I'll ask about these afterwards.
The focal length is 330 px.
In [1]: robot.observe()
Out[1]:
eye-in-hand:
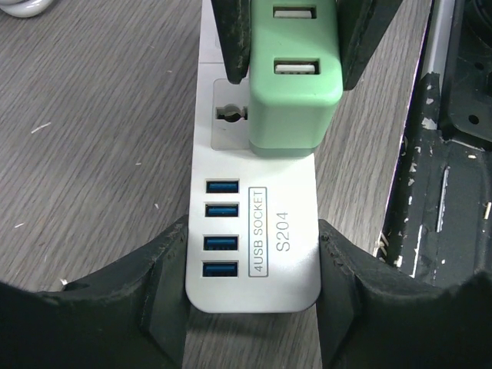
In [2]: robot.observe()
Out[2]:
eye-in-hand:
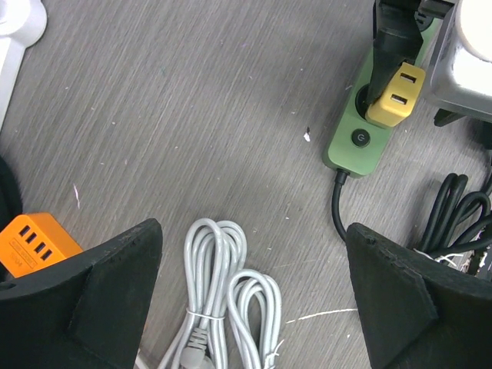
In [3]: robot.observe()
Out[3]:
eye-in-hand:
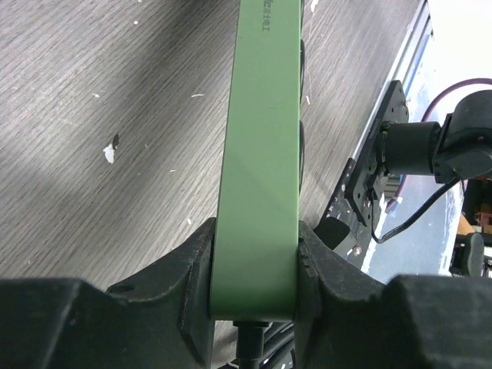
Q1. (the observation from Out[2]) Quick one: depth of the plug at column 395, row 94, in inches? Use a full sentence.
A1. As far as I can tell, the plug at column 395, row 94 is 9.7 inches from the camera.

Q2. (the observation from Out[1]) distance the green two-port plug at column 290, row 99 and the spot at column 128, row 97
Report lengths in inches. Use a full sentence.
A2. A straight line from the green two-port plug at column 290, row 99 to the spot at column 128, row 97 would be 4.5 inches long.

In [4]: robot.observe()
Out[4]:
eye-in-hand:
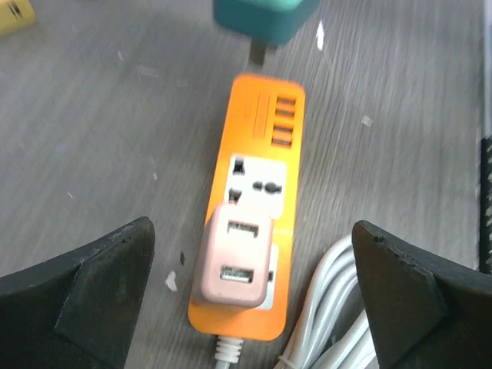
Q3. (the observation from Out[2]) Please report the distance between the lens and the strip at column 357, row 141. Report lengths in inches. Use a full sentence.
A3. Relative to the camera, the strip at column 357, row 141 sits at a depth of 11.5 inches.

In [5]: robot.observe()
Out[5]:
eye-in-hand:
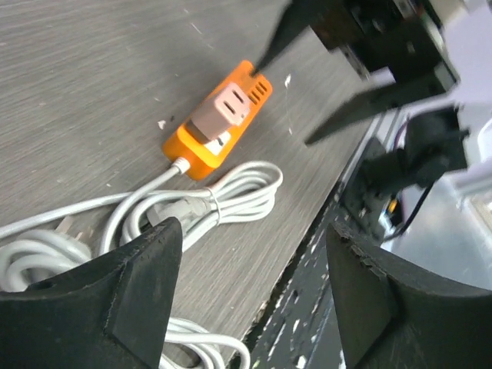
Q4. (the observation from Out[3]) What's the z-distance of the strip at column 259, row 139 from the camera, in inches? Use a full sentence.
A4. The strip at column 259, row 139 appears at a camera distance of 4.9 inches.

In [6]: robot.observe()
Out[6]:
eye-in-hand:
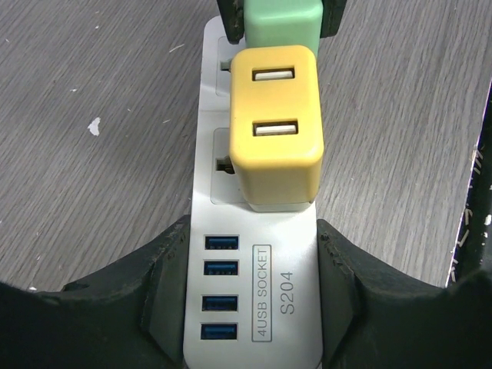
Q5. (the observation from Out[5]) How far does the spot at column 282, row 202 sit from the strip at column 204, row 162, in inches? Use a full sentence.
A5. The estimated distance from the spot at column 282, row 202 to the strip at column 204, row 162 is 4.9 inches.

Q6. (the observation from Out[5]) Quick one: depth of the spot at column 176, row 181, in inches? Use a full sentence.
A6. The photo places the spot at column 176, row 181 at a depth of 12.0 inches.

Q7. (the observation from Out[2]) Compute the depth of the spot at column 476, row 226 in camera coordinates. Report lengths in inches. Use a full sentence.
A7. From where the picture was taken, the spot at column 476, row 226 is about 11.2 inches away.

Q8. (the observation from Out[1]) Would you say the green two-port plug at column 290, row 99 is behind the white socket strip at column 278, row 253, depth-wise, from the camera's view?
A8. No

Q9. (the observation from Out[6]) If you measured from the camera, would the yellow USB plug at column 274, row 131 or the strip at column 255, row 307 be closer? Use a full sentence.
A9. Comparing how far the yellow USB plug at column 274, row 131 and the strip at column 255, row 307 are from the camera, the nearer is the yellow USB plug.

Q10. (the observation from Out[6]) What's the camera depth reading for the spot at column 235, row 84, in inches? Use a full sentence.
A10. The distance between the camera and the spot at column 235, row 84 comes out to 3.8 inches.

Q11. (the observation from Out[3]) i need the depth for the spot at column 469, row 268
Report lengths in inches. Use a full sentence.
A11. The camera depth at the spot at column 469, row 268 is 80.6 inches.

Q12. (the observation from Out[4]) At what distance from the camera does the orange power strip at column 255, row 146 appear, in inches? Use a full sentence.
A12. In camera coordinates, the orange power strip at column 255, row 146 has a depth of 7.9 inches.

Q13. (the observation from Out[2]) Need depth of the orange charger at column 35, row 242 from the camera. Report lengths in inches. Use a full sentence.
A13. The photo places the orange charger at column 35, row 242 at a depth of 12.3 inches.

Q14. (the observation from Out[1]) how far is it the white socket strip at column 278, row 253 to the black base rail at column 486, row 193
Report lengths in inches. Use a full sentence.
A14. The white socket strip at column 278, row 253 and the black base rail at column 486, row 193 sit about 5.2 inches from each other.

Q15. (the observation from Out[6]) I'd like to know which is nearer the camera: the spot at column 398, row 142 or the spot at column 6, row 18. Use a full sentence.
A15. Measured from the camera, the closer of the spot at column 398, row 142 and the spot at column 6, row 18 is the spot at column 398, row 142.

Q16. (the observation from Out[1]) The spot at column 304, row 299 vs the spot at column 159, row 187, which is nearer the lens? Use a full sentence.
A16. Checking the spot at column 304, row 299 against the spot at column 159, row 187, the one with less depth is the spot at column 304, row 299.

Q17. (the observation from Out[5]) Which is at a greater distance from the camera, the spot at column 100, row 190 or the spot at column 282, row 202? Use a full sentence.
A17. Of the spot at column 100, row 190 and the spot at column 282, row 202, the one sitting further away is the spot at column 282, row 202.

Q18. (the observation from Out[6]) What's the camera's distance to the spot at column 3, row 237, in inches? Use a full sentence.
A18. The distance from the camera to the spot at column 3, row 237 is 6.2 inches.

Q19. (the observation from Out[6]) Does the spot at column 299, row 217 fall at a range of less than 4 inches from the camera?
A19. No

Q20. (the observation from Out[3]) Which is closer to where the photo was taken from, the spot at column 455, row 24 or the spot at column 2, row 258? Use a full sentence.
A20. Weighing the spot at column 455, row 24 against the spot at column 2, row 258 for camera distance, the nearer is the spot at column 2, row 258.

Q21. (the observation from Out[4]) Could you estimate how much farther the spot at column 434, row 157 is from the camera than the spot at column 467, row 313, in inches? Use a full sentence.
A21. The depth of the spot at column 434, row 157 minus the depth of the spot at column 467, row 313 comes out to 7.4 inches.

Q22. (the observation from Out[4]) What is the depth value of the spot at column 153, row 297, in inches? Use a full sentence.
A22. The range from the camera to the spot at column 153, row 297 is 7.4 inches.

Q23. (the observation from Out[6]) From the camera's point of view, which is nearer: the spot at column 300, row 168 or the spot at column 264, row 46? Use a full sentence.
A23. Of the spot at column 300, row 168 and the spot at column 264, row 46, the lower depth value goes to the spot at column 300, row 168.

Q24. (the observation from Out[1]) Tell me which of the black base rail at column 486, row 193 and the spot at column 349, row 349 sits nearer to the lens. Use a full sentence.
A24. For the black base rail at column 486, row 193 versus the spot at column 349, row 349, closer to the camera is the spot at column 349, row 349.

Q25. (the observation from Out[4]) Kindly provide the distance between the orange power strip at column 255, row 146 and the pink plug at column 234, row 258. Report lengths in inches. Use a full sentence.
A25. The direct distance between the orange power strip at column 255, row 146 and the pink plug at column 234, row 258 works out to 3.5 inches.

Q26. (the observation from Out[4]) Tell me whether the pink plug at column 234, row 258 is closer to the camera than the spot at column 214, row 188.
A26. Yes

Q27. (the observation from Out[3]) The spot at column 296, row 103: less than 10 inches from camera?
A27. Yes

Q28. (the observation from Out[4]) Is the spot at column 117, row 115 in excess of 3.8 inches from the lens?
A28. Yes

